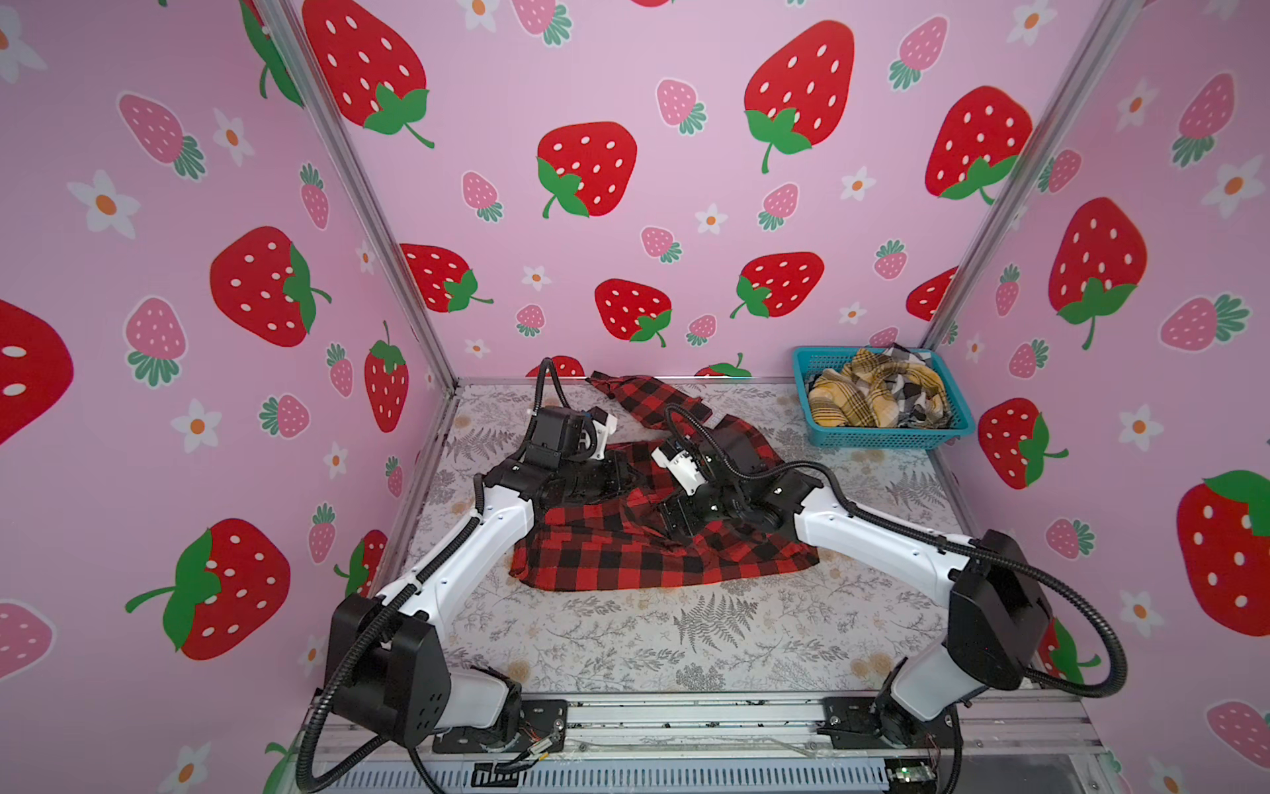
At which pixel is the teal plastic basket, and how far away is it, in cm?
(892, 396), 106.9 cm
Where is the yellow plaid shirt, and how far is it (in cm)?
(872, 391), 107.7 cm
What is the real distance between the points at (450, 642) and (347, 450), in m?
0.387
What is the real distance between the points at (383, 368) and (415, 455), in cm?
23.3
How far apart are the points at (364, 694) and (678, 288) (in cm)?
89.7
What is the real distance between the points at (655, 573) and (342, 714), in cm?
53.7
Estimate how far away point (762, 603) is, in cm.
88.2
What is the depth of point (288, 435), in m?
0.728
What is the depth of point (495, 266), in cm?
102.8
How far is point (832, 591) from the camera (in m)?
0.896
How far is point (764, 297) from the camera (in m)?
1.093
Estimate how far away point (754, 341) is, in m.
1.186
